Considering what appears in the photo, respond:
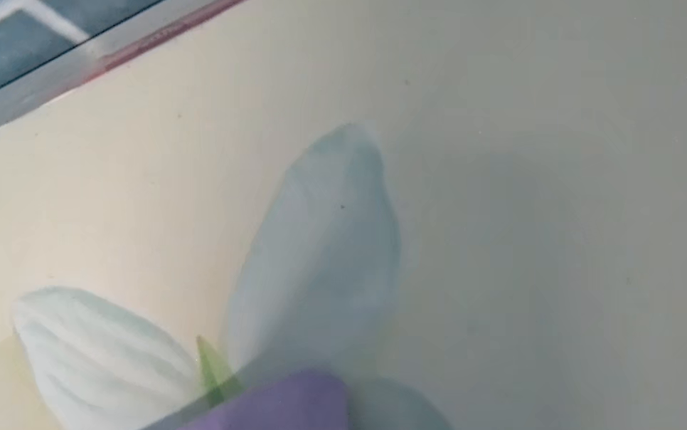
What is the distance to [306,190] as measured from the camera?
11.0cm

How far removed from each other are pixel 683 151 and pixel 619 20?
27 millimetres

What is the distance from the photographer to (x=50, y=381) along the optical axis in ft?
0.380

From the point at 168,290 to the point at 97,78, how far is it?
60mm

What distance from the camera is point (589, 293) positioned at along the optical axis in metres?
0.097

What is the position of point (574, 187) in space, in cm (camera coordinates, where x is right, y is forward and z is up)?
(4.3, 10.0, 0.5)

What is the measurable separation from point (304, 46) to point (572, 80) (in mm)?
57

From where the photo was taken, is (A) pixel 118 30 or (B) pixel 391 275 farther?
(A) pixel 118 30

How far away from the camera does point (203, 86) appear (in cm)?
11.9

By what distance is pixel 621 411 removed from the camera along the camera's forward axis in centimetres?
9.4

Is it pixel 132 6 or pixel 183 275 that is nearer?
pixel 183 275

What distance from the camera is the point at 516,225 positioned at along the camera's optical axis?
101 millimetres

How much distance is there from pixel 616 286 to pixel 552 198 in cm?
1.8

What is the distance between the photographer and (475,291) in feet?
0.331

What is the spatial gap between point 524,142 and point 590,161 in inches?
0.47

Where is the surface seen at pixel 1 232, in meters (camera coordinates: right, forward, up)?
(-0.099, 0.126, -0.005)

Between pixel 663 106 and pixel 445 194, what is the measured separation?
0.041 meters

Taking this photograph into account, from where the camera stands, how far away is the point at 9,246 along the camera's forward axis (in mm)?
124

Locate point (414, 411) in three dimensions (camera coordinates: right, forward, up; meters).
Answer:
(0.013, 0.099, -0.037)

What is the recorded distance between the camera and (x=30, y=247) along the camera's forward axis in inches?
4.84

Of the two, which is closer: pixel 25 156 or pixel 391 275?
pixel 391 275
